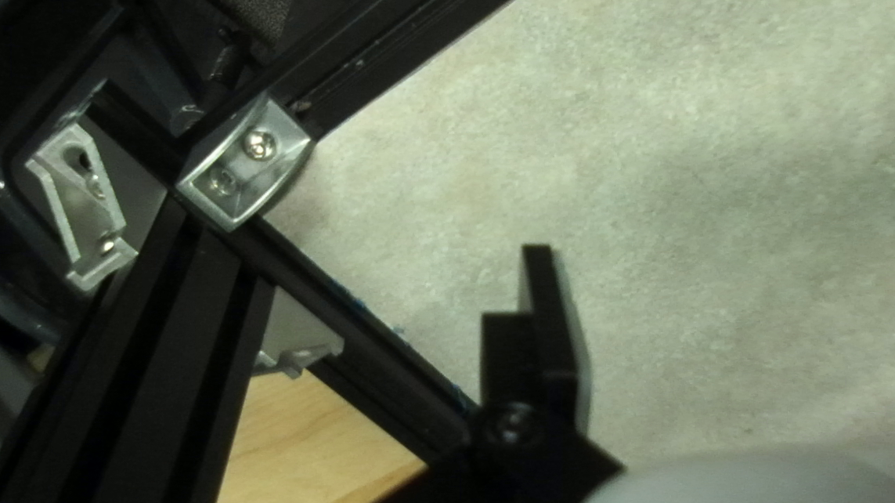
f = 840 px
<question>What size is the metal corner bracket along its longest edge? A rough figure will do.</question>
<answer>4cm</answer>
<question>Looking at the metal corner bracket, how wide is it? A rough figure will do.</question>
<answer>2cm</answer>
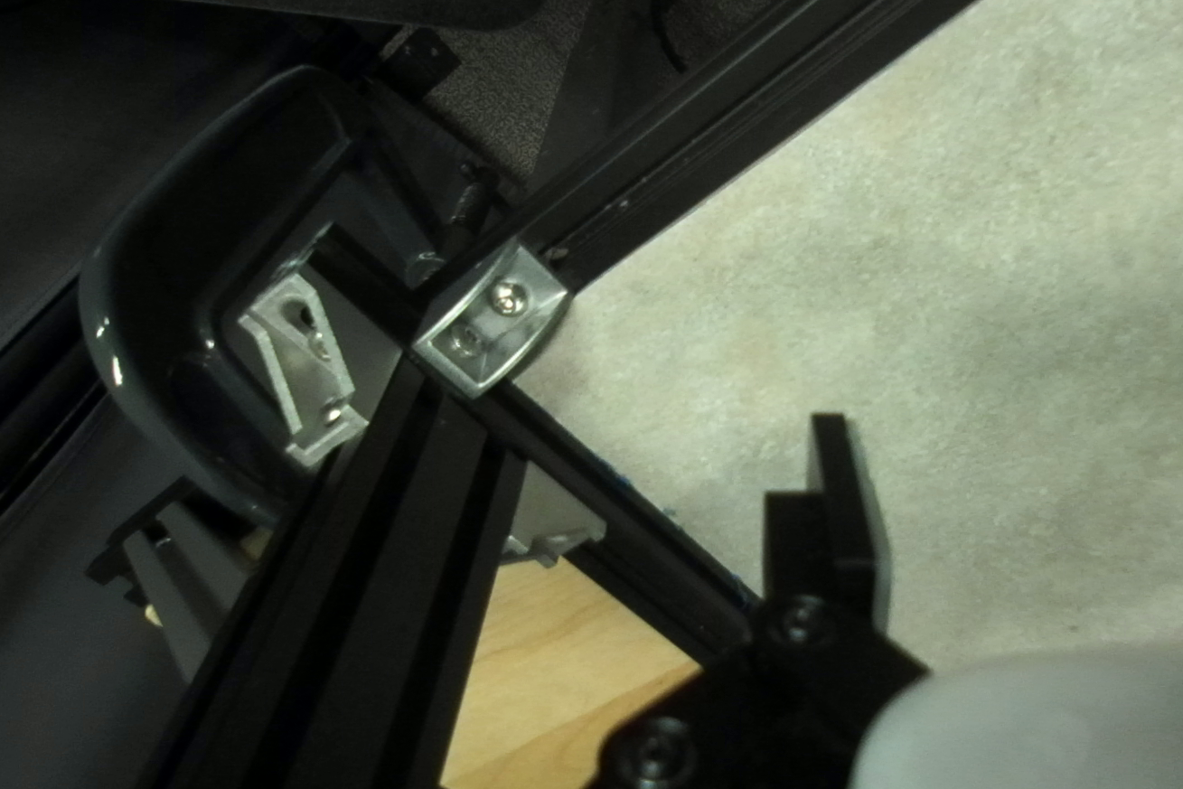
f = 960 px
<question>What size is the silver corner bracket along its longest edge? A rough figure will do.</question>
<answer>4cm</answer>
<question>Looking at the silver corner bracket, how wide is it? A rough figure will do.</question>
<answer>2cm</answer>
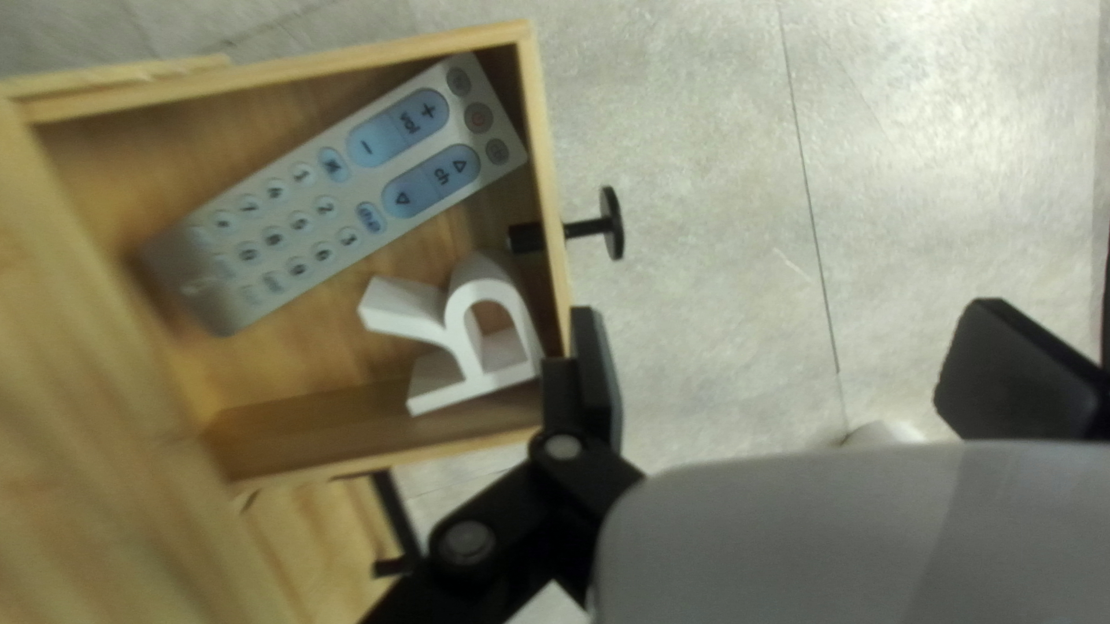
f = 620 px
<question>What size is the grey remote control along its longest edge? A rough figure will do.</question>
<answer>15cm</answer>
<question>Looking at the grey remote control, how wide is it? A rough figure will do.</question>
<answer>5cm</answer>
